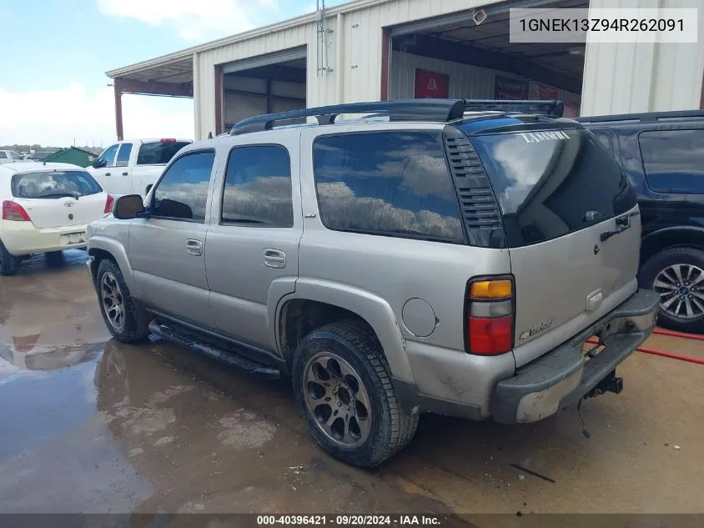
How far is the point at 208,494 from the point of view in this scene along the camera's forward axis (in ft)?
10.1

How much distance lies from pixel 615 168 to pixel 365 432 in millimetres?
2293

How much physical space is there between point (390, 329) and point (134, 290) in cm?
299

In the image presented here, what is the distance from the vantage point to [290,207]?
3494 mm

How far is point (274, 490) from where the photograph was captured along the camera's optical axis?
3098mm

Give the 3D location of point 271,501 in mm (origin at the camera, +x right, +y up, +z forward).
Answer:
(-422, -1245, 2998)

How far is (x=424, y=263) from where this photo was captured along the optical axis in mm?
2713

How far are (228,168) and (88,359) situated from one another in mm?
2439

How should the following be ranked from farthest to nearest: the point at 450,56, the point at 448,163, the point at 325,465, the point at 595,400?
the point at 450,56 > the point at 595,400 > the point at 325,465 > the point at 448,163

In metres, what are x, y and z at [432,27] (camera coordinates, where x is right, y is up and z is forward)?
(1.45, 4.26, 10.29)

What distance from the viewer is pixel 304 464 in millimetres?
3340

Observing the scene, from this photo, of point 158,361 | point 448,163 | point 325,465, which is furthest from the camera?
point 158,361

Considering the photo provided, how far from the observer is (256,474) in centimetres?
325

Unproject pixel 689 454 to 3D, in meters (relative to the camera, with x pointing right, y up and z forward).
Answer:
(1.97, -1.11, 3.35)

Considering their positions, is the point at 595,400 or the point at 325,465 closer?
the point at 325,465

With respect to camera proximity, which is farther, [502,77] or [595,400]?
[502,77]

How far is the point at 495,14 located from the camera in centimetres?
942

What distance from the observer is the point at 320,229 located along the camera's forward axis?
328 cm

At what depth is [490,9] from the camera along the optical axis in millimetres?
9209

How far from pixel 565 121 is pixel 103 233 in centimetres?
406

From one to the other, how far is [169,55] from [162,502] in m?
16.3

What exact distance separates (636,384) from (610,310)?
1.21m

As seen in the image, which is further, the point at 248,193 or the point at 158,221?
the point at 158,221
